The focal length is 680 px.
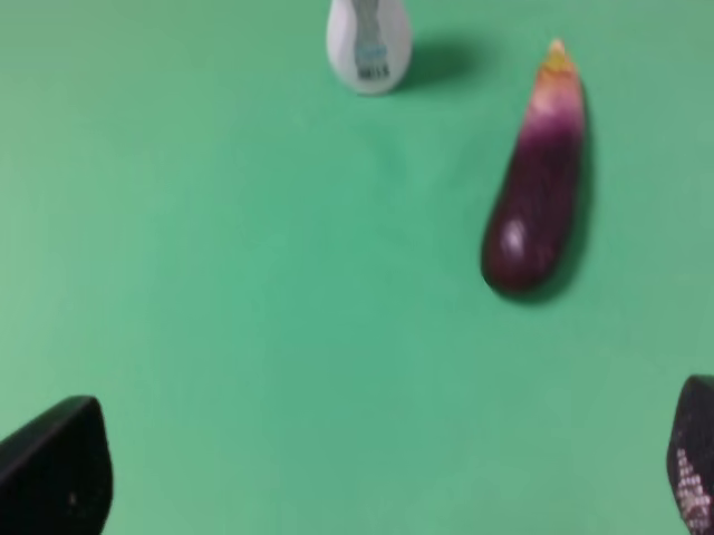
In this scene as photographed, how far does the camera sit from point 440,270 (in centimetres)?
37.0

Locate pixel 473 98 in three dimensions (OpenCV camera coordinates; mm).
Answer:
(71, -99, 409)

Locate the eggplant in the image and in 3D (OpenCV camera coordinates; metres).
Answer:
(536, 190), at (0.090, -0.037, 0.340)

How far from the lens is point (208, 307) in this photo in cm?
37.2

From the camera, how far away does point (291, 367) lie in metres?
0.356

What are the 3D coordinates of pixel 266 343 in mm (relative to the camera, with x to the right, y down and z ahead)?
(-48, 43, 361)

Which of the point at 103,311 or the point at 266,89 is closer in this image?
the point at 103,311

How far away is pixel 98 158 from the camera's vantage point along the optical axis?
41.2 centimetres

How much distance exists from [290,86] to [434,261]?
0.146 m

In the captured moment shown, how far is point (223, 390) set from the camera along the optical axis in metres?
0.354

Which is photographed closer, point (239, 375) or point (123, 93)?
point (239, 375)

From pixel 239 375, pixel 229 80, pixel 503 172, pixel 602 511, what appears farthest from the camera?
pixel 229 80

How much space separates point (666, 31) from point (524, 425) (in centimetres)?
25.7

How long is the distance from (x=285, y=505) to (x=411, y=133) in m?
0.219

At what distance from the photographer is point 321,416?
0.345m

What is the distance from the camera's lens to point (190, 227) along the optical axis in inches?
15.37

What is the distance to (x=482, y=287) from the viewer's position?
36.5cm

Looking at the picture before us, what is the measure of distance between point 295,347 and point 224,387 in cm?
4.2
